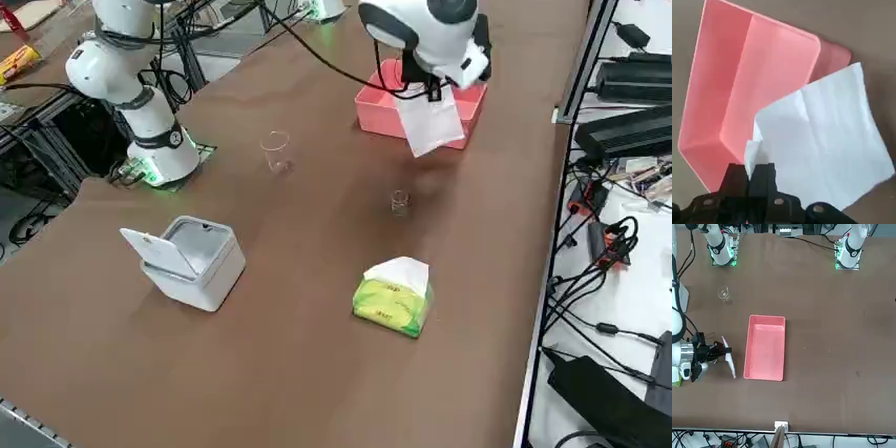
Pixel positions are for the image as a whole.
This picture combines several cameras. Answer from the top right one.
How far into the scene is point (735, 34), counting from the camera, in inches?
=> About 17.1 in from the camera.
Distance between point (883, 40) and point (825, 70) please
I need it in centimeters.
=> Looks like 9.0 cm.
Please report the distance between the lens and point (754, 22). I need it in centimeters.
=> I'd say 43.8 cm.
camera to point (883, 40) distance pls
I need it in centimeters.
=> I'd say 30.1 cm.
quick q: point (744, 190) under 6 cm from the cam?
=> No
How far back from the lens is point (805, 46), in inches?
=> 14.7 in.
